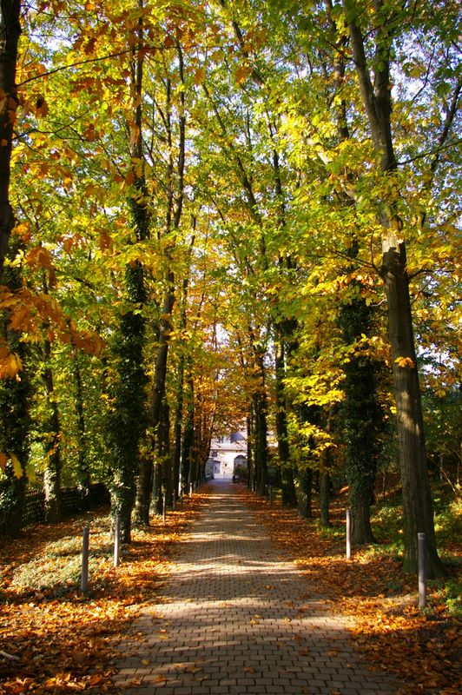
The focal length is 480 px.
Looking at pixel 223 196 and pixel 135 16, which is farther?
pixel 223 196

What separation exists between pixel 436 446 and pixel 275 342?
22.1 feet

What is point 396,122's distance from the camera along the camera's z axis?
11.4 metres

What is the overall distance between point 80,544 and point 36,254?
1015 centimetres

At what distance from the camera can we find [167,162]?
17438 millimetres

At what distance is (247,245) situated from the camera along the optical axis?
443 inches

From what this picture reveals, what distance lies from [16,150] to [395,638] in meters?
6.50

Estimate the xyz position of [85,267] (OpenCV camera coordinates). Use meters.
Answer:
(-2.70, -1.49, 8.93)

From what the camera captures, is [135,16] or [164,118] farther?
[164,118]

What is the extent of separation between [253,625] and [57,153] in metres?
5.69

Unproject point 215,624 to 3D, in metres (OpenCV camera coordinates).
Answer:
(-0.19, 3.43, 5.98)

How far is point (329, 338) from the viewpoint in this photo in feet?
41.4

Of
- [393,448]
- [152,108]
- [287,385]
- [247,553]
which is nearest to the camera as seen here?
[247,553]

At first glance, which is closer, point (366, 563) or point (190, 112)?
point (366, 563)

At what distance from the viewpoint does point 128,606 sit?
22.3ft

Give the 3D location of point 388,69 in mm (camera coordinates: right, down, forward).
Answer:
(2762, -4862, 8438)

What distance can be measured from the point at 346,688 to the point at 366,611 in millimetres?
2412

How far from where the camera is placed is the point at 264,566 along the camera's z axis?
9656 millimetres

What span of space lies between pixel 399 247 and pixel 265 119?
6.54 meters

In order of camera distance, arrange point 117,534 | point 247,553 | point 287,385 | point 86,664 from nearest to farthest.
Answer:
point 86,664 → point 117,534 → point 247,553 → point 287,385

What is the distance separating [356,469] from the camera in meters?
11.6

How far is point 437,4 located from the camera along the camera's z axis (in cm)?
790

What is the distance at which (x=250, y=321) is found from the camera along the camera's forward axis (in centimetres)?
2172
